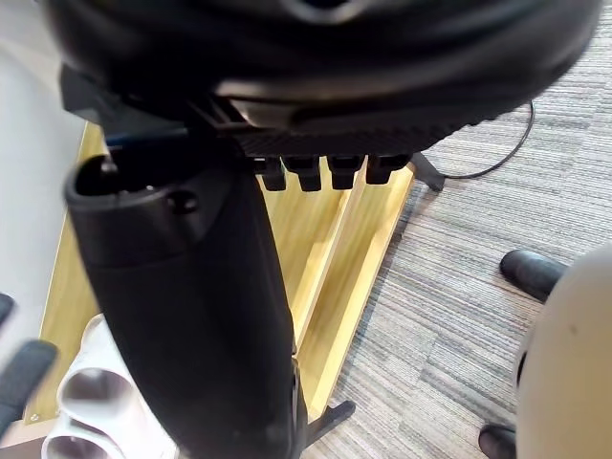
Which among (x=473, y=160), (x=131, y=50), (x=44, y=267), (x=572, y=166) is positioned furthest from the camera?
(x=473, y=160)

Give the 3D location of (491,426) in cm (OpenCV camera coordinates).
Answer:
(30.5, 33.0, 48.7)

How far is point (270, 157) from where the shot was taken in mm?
77

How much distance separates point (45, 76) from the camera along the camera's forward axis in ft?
0.97

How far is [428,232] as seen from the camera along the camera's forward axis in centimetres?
58.6

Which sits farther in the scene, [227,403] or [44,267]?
[44,267]

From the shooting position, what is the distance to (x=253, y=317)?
1.99 inches

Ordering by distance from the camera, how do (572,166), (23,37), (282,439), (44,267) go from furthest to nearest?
(572,166)
(44,267)
(23,37)
(282,439)

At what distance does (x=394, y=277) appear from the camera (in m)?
0.62

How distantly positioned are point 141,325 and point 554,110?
0.66 meters

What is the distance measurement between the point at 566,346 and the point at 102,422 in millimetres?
426

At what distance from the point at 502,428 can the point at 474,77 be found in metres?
0.63

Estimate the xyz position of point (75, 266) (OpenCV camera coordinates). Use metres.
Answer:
(-0.293, 0.041, 0.348)

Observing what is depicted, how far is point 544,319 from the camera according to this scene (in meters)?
0.18

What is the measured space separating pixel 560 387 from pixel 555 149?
48.3 cm

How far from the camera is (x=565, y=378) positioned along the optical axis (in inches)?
5.99

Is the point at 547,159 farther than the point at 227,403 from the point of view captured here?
Yes

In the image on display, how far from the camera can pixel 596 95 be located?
0.46 m

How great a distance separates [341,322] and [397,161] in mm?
506

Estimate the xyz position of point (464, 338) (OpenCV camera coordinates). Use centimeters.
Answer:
(27.7, 19.5, 52.9)

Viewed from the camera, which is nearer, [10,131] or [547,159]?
[10,131]

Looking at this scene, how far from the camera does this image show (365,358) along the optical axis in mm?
632

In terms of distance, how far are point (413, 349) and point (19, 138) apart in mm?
674
